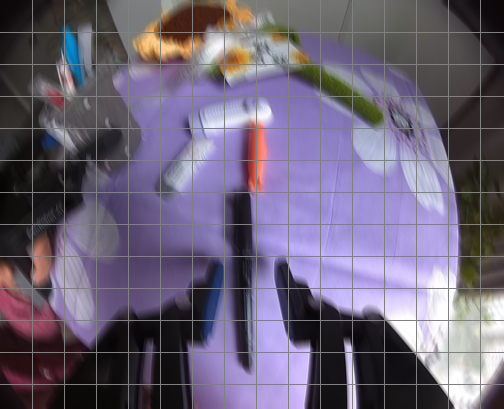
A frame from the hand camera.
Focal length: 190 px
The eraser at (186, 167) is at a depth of fifteen centimetres.
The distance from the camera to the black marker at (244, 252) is thirteen centimetres.
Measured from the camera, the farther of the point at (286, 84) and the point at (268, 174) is the point at (286, 84).
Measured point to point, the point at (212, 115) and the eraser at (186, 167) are six centimetres apart.
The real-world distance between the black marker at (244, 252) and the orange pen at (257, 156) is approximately eight centimetres.
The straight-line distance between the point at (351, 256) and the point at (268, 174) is ten centimetres.
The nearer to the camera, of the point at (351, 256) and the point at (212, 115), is the point at (351, 256).
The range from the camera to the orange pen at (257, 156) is fifteen centimetres.
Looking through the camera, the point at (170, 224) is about fifteen centimetres away.
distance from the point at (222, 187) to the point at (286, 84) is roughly sixteen centimetres
